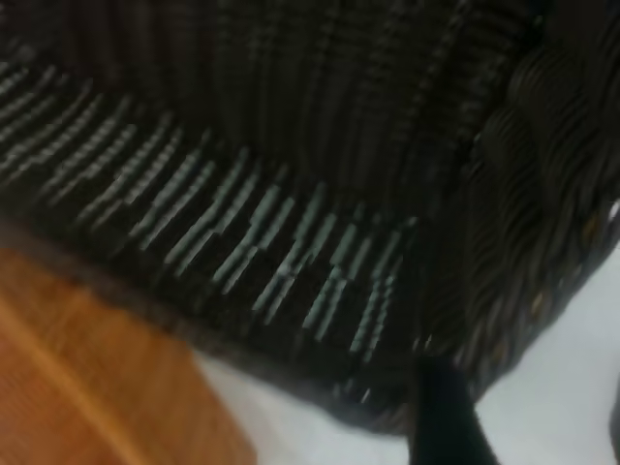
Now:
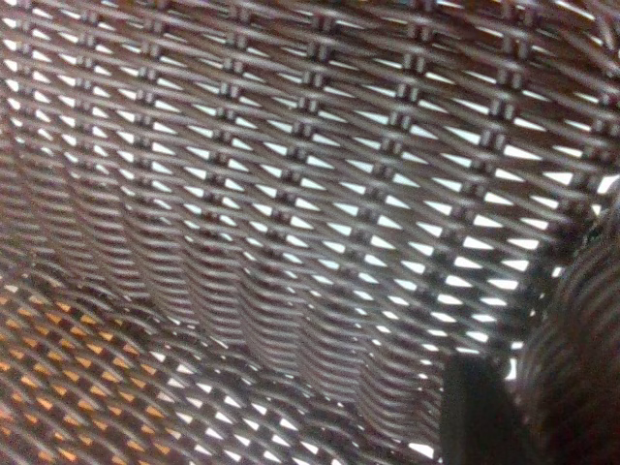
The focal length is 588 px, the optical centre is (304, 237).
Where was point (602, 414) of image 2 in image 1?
on the gripper
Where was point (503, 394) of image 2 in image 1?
on the gripper
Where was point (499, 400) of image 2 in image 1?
on the gripper
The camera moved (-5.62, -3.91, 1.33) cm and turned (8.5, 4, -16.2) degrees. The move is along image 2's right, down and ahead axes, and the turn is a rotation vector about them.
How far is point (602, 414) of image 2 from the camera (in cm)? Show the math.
Match in image 1: it moves with the camera, so can't triangulate
Depth ≈ 11.2 cm
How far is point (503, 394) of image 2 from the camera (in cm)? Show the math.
Match in image 1: it moves with the camera, so can't triangulate
Depth ≈ 10.5 cm
